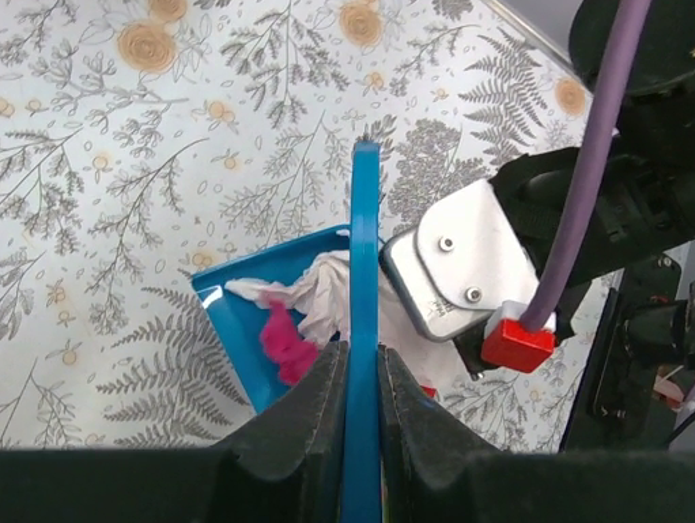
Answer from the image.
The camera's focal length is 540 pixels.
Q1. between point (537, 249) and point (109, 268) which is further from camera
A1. point (109, 268)

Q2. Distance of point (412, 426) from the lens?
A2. about 8.6 cm

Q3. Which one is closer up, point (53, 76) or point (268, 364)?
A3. point (268, 364)

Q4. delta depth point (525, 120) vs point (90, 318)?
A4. about 17.0 cm

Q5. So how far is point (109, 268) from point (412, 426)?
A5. about 33.4 cm

